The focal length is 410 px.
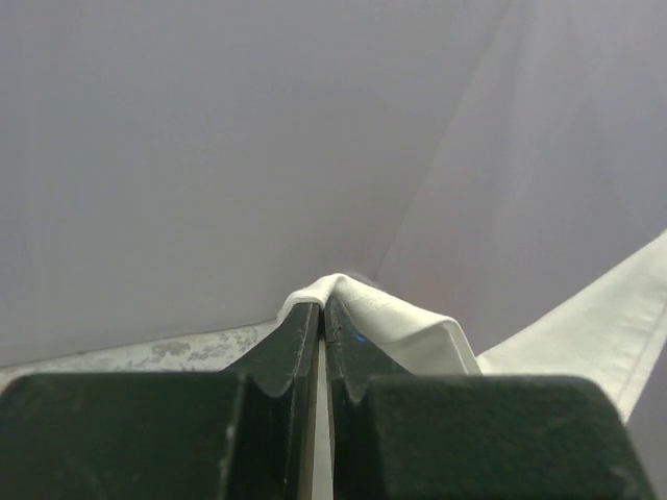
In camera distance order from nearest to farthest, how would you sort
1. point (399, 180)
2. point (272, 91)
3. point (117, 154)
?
point (117, 154) → point (272, 91) → point (399, 180)

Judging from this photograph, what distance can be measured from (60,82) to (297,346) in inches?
24.03

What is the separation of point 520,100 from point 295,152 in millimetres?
472

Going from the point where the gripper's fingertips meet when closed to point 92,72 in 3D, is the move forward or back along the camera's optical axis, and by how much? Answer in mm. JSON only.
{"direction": "forward", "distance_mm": 395}

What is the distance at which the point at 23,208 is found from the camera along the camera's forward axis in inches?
23.84

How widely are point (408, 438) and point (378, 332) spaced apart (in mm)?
126

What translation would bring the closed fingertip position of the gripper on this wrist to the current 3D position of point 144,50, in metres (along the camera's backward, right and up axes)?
(-0.411, -0.249, 0.300)

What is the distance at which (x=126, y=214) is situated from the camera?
2.279ft

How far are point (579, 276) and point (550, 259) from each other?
6.1cm

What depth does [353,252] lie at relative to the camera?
1.092 meters

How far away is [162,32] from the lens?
55.8 cm

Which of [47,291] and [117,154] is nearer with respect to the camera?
[117,154]

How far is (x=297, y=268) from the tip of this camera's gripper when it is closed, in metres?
0.862

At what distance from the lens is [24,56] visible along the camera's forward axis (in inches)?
19.63

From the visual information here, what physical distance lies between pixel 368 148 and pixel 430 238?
300 millimetres

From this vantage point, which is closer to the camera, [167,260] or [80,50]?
[80,50]

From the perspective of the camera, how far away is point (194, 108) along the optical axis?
64.6 cm

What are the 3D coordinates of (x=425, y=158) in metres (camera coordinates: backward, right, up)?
(-1.007, 0.248, 0.234)

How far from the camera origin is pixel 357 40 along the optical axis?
0.718 meters

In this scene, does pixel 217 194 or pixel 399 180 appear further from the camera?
pixel 399 180

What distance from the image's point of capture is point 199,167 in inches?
28.07

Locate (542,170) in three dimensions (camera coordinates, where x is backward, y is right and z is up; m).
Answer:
(-0.804, 0.431, 0.166)

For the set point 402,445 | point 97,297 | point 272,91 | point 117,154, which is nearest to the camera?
point 402,445

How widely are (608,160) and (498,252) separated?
27.2 cm

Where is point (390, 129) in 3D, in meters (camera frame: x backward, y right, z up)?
(-0.890, 0.142, 0.271)

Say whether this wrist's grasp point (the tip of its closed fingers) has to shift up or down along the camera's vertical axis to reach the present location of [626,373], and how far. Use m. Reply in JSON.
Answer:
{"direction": "down", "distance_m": 0.076}

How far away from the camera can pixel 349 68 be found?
74.4cm
